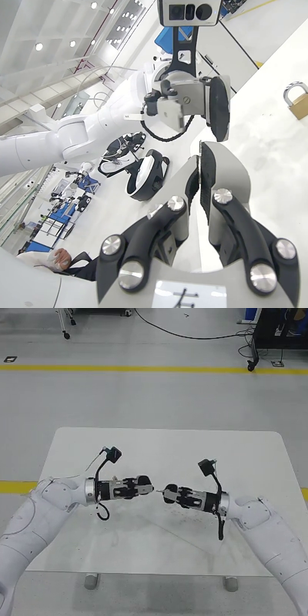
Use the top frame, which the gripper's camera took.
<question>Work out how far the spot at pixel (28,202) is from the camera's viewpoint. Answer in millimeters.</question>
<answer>5260</answer>
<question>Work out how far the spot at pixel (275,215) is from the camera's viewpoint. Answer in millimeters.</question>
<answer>211</answer>
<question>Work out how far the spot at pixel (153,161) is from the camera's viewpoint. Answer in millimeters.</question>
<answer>2289</answer>
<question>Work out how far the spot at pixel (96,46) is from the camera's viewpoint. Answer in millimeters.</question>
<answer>5832</answer>
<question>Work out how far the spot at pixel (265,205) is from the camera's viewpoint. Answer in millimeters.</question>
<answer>233</answer>
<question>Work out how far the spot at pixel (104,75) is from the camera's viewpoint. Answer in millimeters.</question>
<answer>6014</answer>
